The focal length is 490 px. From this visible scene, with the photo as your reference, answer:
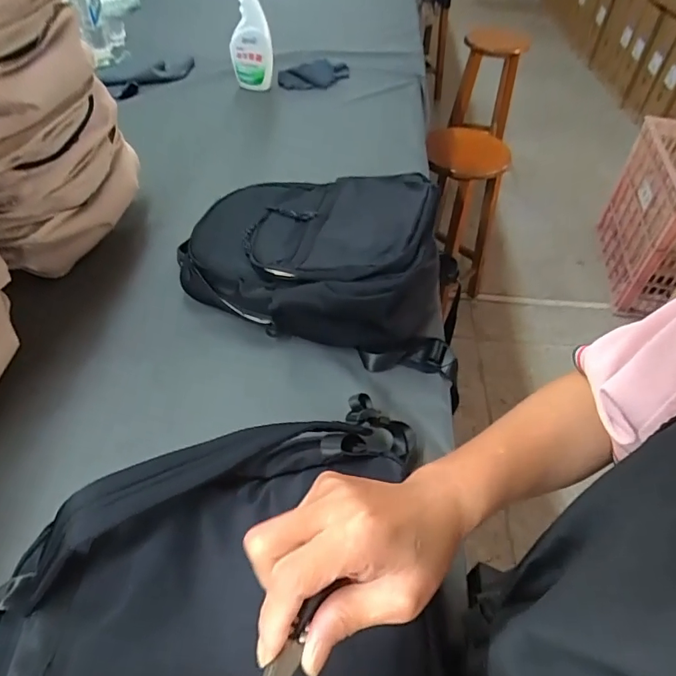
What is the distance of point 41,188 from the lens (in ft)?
2.16

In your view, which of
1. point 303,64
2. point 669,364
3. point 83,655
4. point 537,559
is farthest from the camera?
point 303,64

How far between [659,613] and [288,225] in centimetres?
67.7

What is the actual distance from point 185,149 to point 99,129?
0.76m

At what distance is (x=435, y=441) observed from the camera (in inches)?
22.37

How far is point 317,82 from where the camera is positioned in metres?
1.25

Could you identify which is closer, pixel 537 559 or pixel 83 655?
pixel 537 559

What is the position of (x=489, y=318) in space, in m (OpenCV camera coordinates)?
(0.570, -0.074, 1.835)

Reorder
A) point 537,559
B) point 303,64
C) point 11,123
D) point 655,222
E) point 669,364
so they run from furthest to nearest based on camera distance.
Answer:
point 655,222 > point 303,64 > point 11,123 > point 537,559 > point 669,364

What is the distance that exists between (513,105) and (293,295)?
2079 mm

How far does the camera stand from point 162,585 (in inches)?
15.94

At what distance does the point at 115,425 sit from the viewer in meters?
0.62

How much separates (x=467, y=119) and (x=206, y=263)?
1.93m

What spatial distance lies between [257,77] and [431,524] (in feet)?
4.52

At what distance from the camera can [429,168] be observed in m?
1.42

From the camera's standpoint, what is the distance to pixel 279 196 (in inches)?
31.41

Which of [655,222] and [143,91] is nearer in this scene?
[143,91]

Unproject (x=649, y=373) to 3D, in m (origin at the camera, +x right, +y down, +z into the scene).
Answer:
(0.176, 0.020, 0.277)

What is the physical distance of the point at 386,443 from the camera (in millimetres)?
570

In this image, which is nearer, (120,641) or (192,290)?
(120,641)

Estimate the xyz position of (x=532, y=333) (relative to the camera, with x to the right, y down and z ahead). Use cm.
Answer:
(69.6, -1.8, 174.9)

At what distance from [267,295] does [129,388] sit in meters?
0.22

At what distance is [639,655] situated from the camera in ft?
0.53
